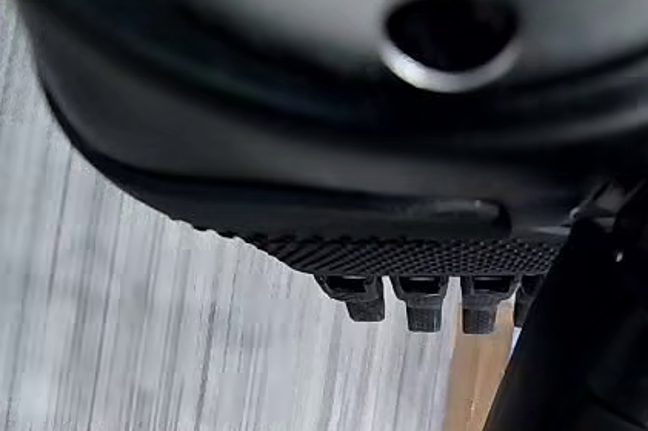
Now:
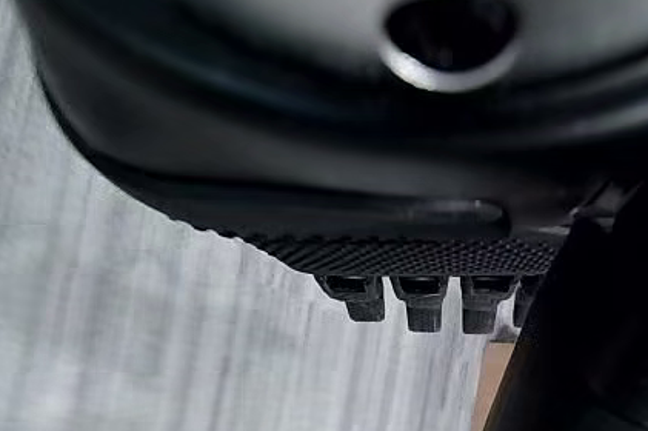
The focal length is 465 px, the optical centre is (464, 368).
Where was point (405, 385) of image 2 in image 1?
[388, 342]
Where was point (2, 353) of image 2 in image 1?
[14, 284]
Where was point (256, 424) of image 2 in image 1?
[249, 369]
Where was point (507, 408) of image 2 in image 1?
on the gripper
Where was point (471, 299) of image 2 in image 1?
on the gripper
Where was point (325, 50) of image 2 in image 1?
on the gripper
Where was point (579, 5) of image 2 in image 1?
on the gripper
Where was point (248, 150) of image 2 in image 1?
on the gripper
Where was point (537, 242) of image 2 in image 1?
on the gripper
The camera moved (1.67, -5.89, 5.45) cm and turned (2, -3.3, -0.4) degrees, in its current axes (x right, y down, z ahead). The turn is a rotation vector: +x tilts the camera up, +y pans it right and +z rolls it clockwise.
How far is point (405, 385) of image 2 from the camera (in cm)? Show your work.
In image 1: (388, 342)
Lens distortion: small
Without the rotation = (388, 342) rotated by (-2, 3.3, 0.4) degrees = (415, 358)
Shift in y = 358 − 385 = -27 px
Pixels from centre = 358 − 368 = -10 px
Depth = (focal length × move down − pixels from centre × move ahead) / shift = (465 × (-5.89) − (-10) × 5.45) / (-27) = (-2738.85 − (-54.5)) / (-27) = -2684.35 / (-27) = 99.4 cm
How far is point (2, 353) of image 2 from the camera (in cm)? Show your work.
In image 1: (14, 284)
Lens distortion: small
Without the rotation = (14, 284) rotated by (-2, 3.3, 0.4) degrees = (66, 302)
Shift in x = 66 − 2 = 64 px
Pixels from centre = 66 − 464 = -398 px
Depth = (focal length × move right − pixels from centre × move ahead) / shift = (465 × 1.67 − (-398) × 5.45) / 64 = (776.55 − (-2169.1)) / 64 = 2945.65 / 64 = 46.0 cm
